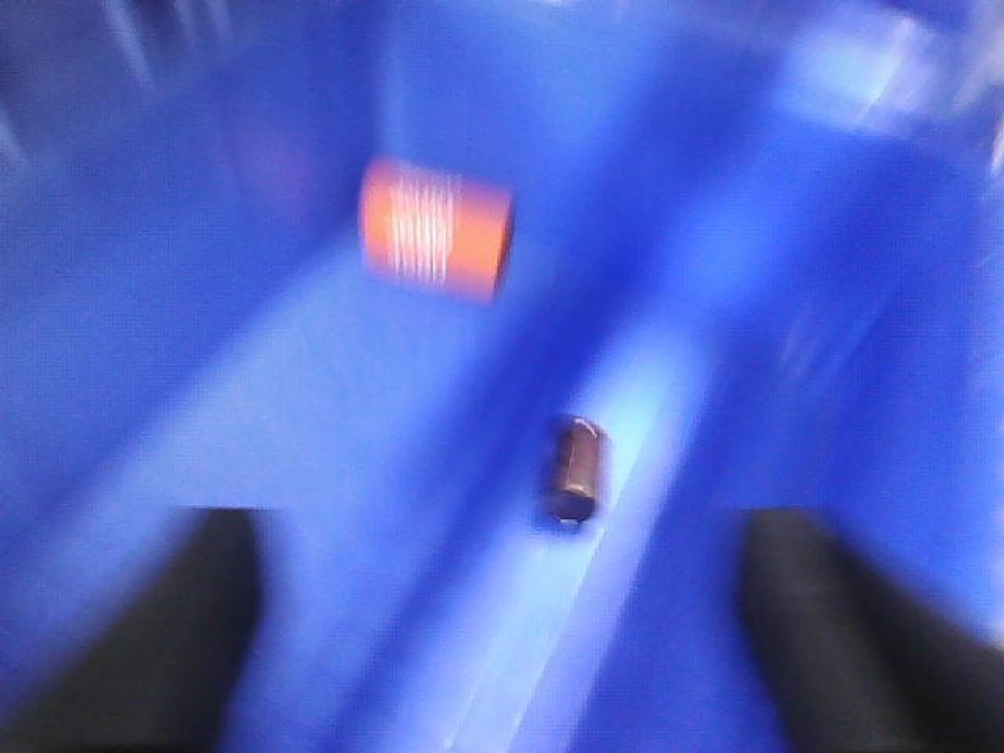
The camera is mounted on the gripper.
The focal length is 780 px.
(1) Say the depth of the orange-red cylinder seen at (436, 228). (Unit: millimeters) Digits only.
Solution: 448
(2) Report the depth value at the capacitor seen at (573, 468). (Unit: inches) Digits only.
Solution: 15.0
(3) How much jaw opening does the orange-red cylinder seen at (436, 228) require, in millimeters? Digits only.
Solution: 89
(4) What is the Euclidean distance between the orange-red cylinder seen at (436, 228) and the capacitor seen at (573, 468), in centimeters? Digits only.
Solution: 16.2
